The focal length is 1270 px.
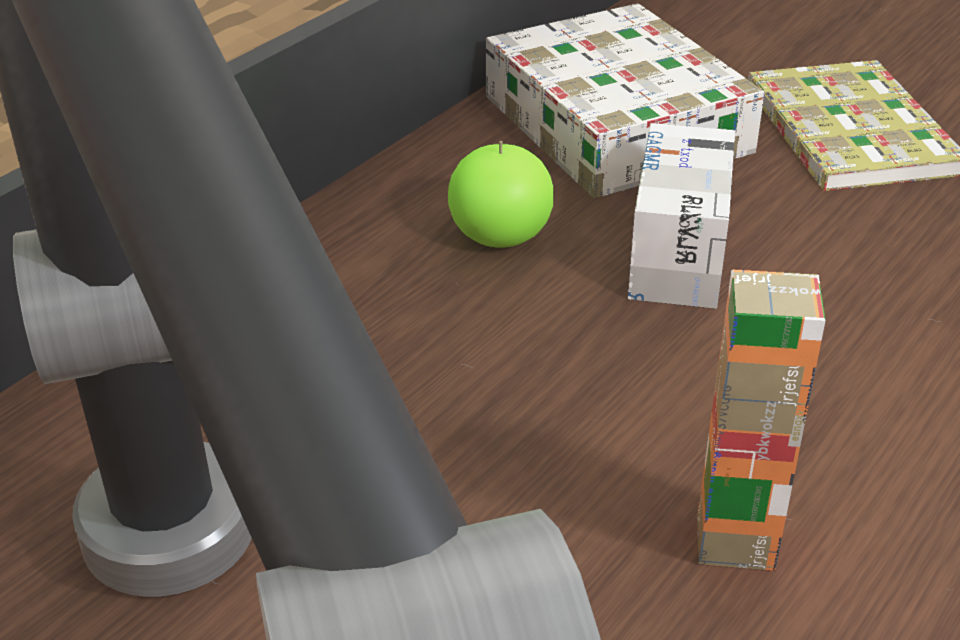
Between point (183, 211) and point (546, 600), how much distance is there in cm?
16.7

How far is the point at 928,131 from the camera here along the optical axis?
44.37 inches

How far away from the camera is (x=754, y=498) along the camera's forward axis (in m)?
0.72

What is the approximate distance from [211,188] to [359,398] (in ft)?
0.28

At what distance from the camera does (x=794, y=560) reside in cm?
75.7

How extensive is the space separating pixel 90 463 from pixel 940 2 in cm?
103.0

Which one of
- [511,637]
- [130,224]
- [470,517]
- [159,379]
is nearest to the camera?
[511,637]

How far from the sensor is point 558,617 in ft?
1.13

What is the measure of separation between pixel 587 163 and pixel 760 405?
17.05 inches

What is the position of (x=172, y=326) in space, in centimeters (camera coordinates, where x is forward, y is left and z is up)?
(40.0, 9.7, -0.2)

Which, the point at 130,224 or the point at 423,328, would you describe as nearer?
the point at 130,224

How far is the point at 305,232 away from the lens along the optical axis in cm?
41.7

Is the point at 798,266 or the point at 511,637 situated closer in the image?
the point at 511,637

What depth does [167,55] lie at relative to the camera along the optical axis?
1.411 ft

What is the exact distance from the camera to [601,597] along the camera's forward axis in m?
0.74

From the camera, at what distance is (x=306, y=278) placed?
0.40 m

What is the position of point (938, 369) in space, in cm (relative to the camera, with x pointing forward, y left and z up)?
(89.5, -32.2, -3.5)
